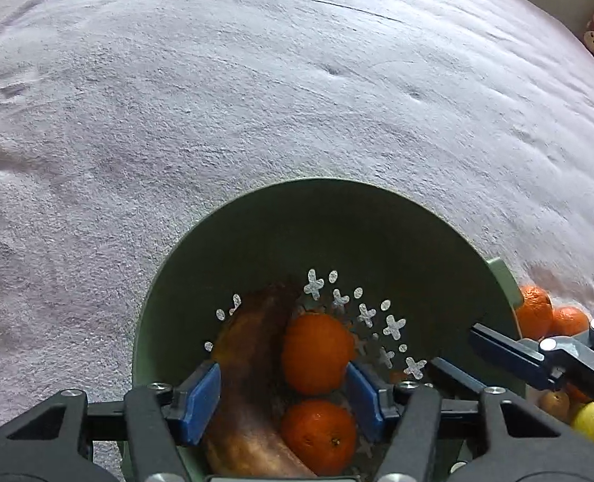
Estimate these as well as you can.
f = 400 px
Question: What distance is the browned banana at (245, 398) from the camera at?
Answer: 180 mm.

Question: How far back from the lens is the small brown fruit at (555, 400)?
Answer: 247 mm.

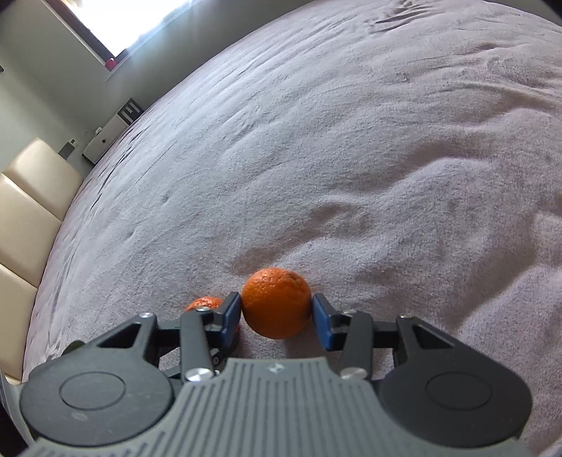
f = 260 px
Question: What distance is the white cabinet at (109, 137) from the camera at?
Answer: 1542 mm.

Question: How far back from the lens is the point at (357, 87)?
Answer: 282 mm.

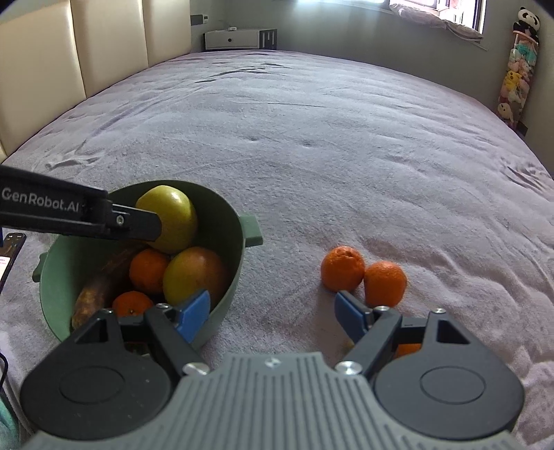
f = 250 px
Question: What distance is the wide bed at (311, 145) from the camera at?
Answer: 439 mm.

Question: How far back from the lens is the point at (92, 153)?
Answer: 448 mm.

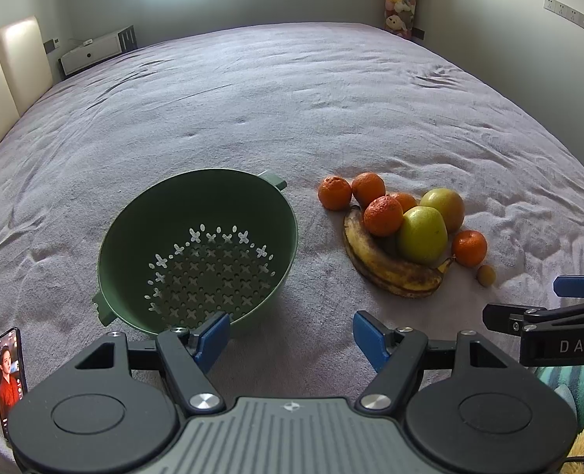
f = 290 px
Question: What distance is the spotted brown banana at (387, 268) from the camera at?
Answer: 285 mm.

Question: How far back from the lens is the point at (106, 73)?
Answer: 950 mm.

